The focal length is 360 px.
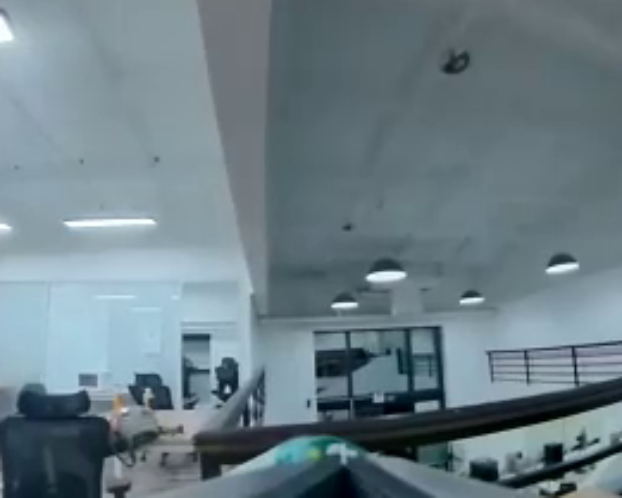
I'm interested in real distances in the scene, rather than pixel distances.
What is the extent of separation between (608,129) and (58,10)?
5345 millimetres

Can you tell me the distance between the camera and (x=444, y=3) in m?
2.235

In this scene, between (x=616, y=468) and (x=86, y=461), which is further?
(x=616, y=468)

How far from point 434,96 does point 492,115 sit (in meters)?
0.703

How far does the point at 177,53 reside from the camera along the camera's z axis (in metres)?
2.785

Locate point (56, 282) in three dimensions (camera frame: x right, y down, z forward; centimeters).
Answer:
(-348.0, 40.0, 441.5)

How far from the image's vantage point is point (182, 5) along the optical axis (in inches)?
92.86

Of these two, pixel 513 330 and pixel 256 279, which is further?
pixel 513 330

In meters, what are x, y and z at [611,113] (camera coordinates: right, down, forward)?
(3.153, -1.532, 3.001)

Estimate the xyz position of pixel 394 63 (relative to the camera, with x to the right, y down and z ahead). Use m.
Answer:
(0.669, -1.568, 2.802)

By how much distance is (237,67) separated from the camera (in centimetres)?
122.2

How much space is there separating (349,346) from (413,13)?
19.679 feet

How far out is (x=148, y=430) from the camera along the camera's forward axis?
1.650 meters

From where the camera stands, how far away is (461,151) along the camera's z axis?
12.691 ft

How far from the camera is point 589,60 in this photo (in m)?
2.469

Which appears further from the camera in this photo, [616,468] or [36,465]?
[616,468]

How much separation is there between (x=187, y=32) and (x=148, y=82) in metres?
0.682

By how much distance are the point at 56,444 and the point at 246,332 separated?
365.6cm

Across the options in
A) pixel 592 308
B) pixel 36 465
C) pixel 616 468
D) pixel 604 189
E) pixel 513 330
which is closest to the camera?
pixel 36 465

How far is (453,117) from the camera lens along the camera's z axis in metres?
3.363

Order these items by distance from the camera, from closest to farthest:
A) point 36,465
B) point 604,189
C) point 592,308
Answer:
point 36,465 → point 604,189 → point 592,308

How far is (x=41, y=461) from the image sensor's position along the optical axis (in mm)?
1237

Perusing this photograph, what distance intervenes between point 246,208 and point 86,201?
144.13 inches
